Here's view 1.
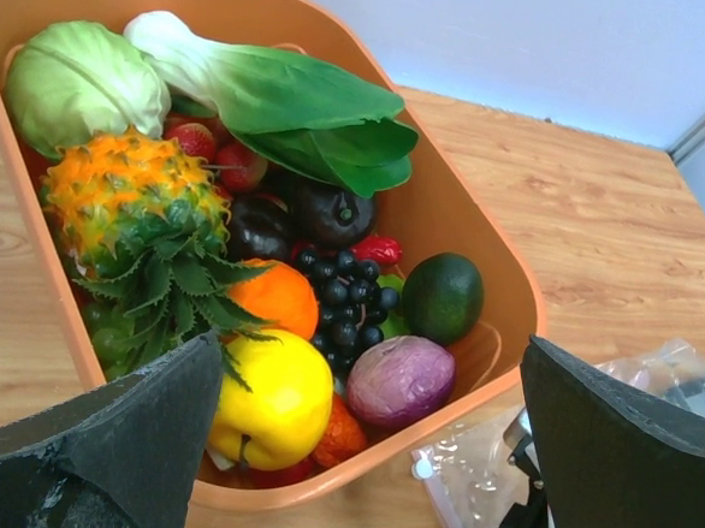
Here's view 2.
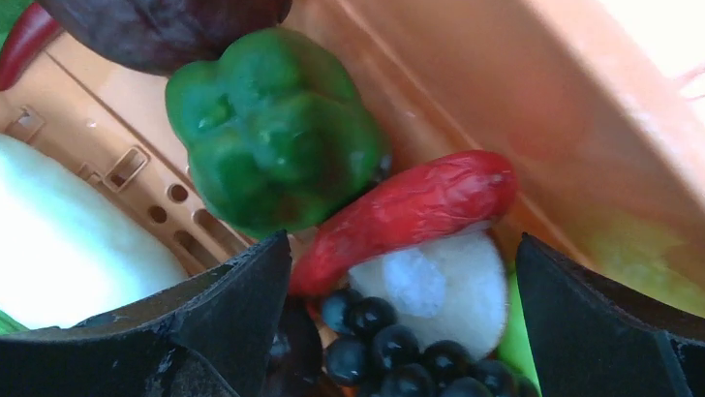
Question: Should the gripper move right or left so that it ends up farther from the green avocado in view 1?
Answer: left

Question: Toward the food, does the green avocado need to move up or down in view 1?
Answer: down

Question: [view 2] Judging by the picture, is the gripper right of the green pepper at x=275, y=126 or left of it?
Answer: right

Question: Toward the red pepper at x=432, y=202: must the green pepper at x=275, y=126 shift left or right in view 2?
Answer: right

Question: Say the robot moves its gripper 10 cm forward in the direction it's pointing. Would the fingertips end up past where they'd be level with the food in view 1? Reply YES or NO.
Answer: YES

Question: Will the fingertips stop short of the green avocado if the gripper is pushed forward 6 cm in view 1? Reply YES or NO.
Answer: YES

